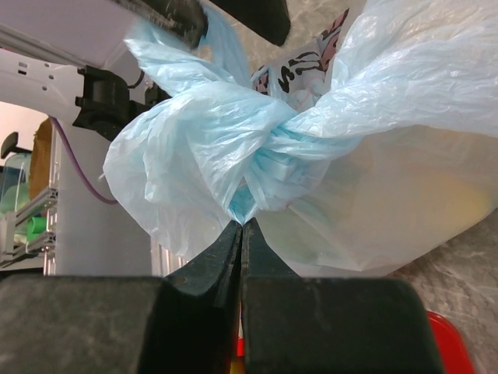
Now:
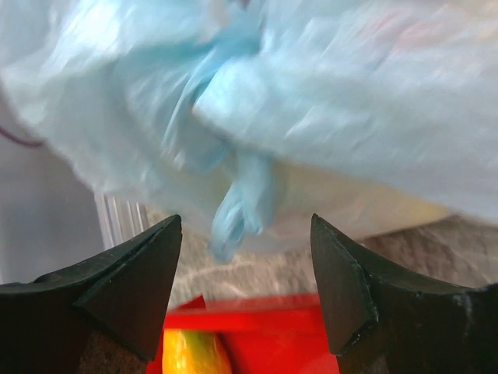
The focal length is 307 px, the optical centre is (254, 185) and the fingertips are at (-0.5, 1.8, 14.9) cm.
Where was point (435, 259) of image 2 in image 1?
[454, 295]
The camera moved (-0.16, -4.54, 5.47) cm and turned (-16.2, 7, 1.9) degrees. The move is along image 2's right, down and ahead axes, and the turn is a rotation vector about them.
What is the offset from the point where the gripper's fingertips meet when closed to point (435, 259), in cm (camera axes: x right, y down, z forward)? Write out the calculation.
Same point in image 1: (454, 295)
Lens distortion: small
With the camera's turn undone = (454, 295) rotated by (16.2, -7, -1.9) degrees = (397, 195)
Shift in y = 195 − 259 = -64 px
Pixels from centre = 195 − 185 = 10 px
Depth = (focal length × move down − pixels from centre × move ahead) / shift = (307 × (-4.54) − 10 × 5.47) / (-64) = (-1393.78 − 54.7) / (-64) = -1448.48 / (-64) = 22.6 cm
Right of the camera ≈ 13.5 cm
Down from the camera ≈ 5.5 cm
From the fingertips = (right, down, depth) − fingertips = (13.5, 5.5, 22.6) − (-0.5, 1.8, 14.9) = (14.0, 3.7, 7.7) cm
Between the fingers? no
